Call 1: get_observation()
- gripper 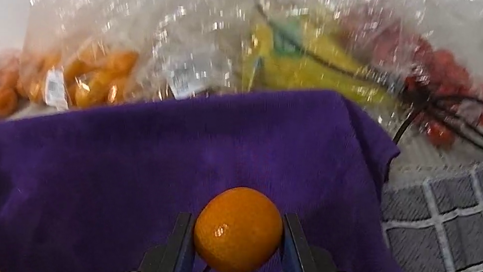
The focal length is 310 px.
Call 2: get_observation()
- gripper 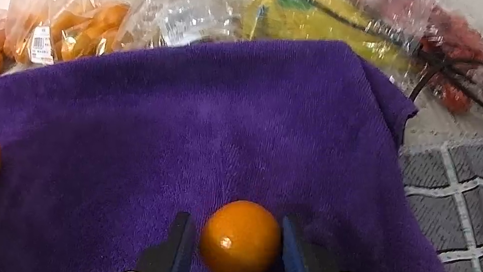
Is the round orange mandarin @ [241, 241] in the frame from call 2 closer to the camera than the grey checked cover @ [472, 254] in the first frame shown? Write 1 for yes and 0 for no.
1

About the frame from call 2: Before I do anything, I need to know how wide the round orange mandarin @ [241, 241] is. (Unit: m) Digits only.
0.031

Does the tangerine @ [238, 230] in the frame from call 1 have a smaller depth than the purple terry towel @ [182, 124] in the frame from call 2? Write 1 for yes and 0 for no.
1

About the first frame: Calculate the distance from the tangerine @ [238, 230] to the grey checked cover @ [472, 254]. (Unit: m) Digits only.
0.152

